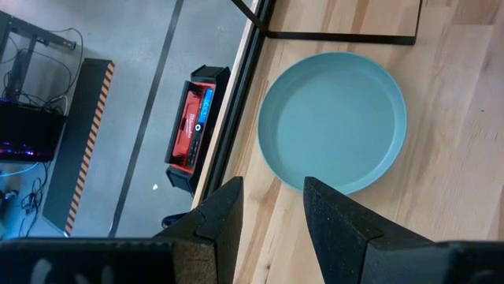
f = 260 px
How far to the left or right of where the gripper is pointing is the pale teal plate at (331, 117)?
Right by 9.1 cm.
What forward advance puts the fingertips level with the pale teal plate?
23.3 cm.
